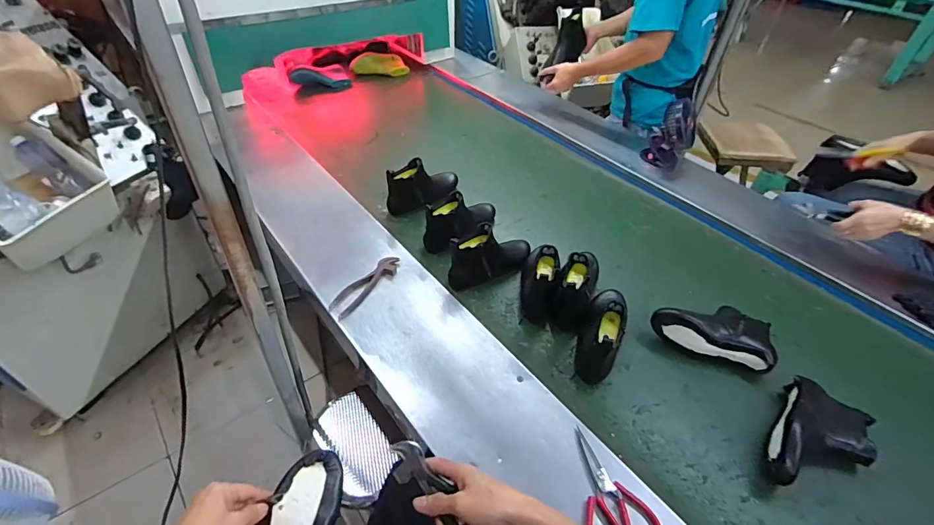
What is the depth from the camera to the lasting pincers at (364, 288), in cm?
97.0
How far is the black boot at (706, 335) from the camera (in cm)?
91.2
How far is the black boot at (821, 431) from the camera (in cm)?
75.0
